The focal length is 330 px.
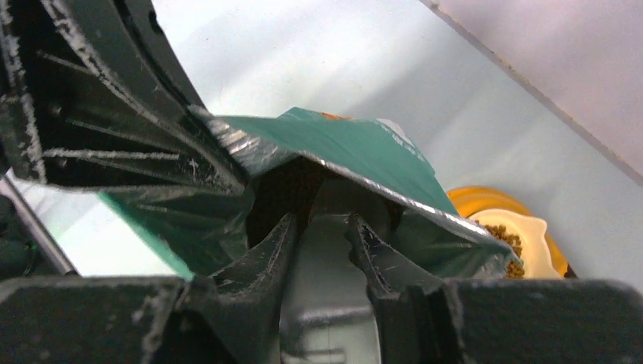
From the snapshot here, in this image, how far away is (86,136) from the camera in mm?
121

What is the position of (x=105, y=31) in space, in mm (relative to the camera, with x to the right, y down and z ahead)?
(-62, -43, 91)

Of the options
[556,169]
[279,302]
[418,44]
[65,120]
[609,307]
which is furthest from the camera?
[418,44]

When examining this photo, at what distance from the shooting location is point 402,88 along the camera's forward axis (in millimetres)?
543

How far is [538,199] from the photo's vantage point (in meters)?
0.50

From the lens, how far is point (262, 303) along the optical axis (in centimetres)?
6.6

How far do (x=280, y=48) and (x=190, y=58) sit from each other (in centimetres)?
15.0

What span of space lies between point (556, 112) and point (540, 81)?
0.06 m

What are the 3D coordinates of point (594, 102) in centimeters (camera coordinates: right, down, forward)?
(41.9, -12.3, 50.0)

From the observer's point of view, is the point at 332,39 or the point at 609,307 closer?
the point at 609,307

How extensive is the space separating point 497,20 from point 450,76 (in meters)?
0.11

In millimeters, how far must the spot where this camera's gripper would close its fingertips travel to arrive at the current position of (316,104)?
406

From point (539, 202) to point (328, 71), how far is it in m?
0.39

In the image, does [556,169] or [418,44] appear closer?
[556,169]

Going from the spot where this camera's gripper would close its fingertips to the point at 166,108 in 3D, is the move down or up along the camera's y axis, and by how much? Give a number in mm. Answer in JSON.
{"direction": "up", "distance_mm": 45}

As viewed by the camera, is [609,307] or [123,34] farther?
[123,34]

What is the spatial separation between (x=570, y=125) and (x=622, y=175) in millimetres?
110

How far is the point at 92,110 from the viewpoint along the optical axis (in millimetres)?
118

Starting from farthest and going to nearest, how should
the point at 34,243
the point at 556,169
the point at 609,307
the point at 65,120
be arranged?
1. the point at 556,169
2. the point at 34,243
3. the point at 65,120
4. the point at 609,307

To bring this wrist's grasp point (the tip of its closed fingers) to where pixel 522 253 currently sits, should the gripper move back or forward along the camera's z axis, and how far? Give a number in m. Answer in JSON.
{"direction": "forward", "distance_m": 0.291}

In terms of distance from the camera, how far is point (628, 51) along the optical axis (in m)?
0.43

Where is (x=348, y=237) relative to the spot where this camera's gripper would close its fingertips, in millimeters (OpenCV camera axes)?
(10, 4, -23)

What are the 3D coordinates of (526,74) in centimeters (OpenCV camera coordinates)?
(34.7, -18.5, 55.5)

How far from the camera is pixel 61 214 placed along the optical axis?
1.519 feet

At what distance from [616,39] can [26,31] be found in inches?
23.48

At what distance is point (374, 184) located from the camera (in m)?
0.13

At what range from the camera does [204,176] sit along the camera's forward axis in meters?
0.15
